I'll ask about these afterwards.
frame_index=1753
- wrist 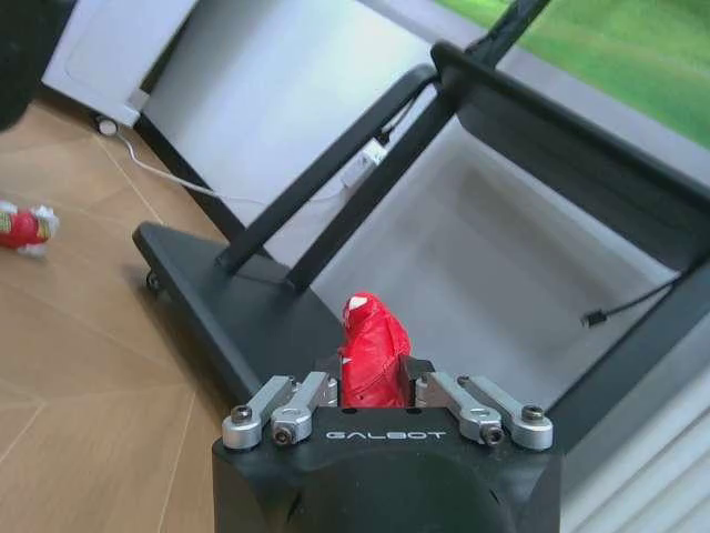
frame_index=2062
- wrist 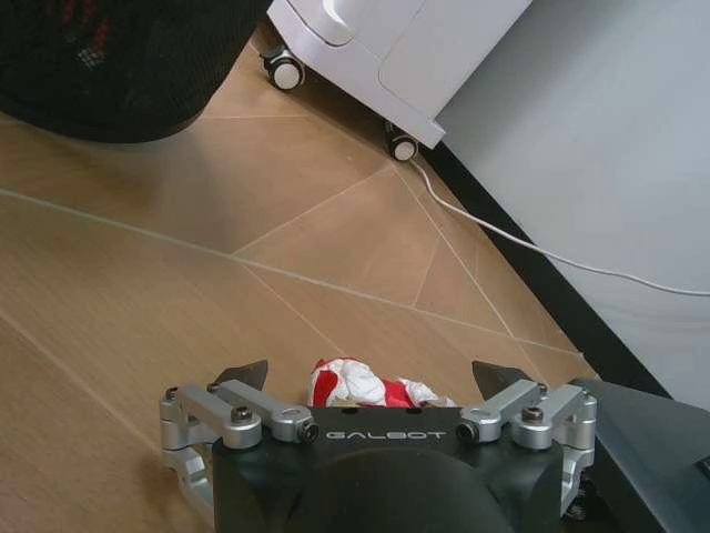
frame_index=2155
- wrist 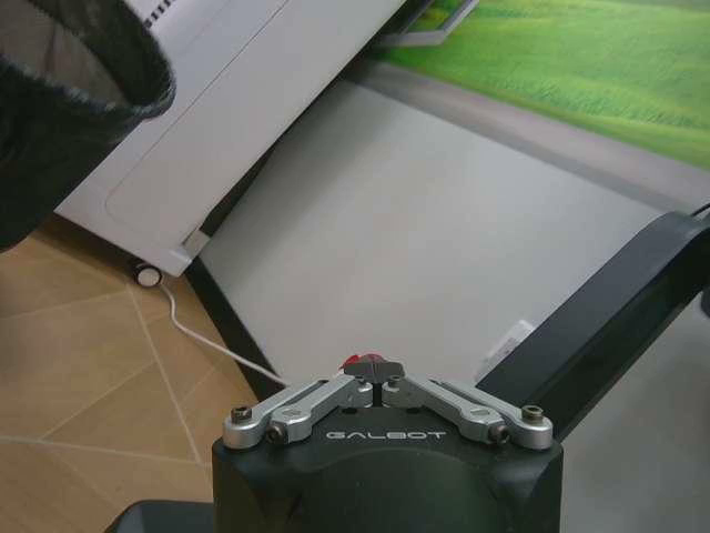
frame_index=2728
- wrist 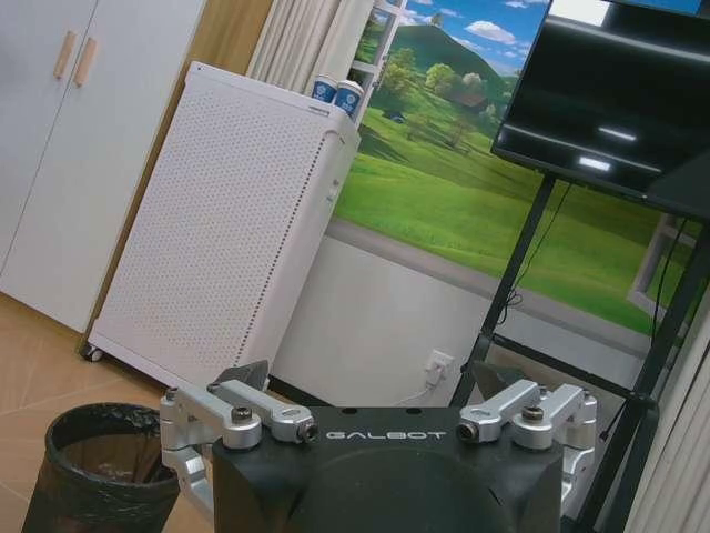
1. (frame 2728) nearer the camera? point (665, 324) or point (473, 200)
Point (665, 324).
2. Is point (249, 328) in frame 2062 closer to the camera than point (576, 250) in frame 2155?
Yes.
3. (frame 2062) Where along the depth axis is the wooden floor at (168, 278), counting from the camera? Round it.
25 centimeters.
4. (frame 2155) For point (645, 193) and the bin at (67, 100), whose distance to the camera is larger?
Point (645, 193).
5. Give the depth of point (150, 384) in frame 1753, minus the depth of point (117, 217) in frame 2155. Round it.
-22 centimeters.
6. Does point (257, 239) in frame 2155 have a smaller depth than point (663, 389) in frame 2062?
No.
